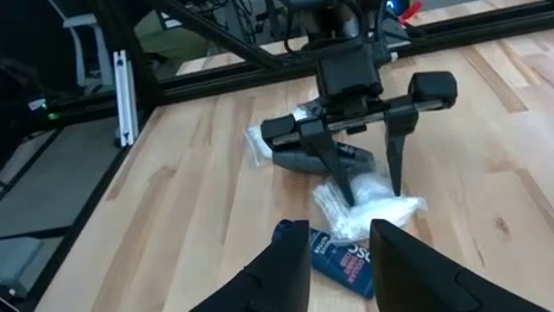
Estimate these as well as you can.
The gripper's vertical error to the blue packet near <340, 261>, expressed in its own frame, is 0.126 metres down.
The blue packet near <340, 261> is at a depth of 0.324 metres.
